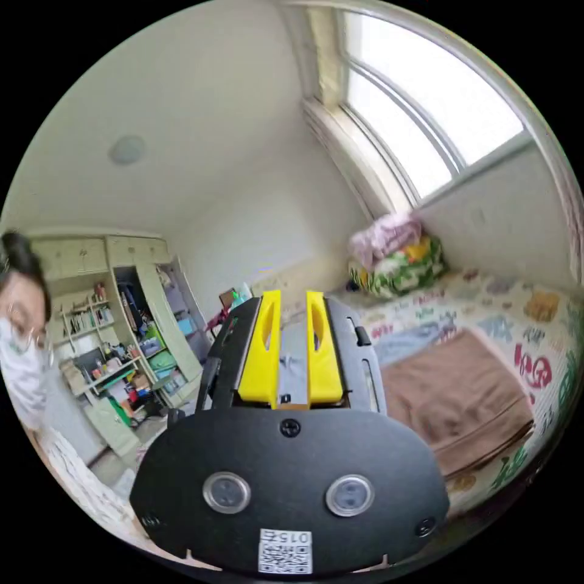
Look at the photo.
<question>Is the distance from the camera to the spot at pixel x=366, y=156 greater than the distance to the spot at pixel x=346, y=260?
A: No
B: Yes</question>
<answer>A</answer>
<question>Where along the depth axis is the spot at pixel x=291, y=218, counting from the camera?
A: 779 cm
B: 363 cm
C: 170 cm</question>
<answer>B</answer>
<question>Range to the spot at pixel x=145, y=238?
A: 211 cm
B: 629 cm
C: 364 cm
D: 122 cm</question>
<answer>C</answer>
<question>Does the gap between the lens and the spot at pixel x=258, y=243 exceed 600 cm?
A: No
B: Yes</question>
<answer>A</answer>
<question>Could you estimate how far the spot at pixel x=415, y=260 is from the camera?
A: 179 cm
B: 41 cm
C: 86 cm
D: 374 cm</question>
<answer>A</answer>
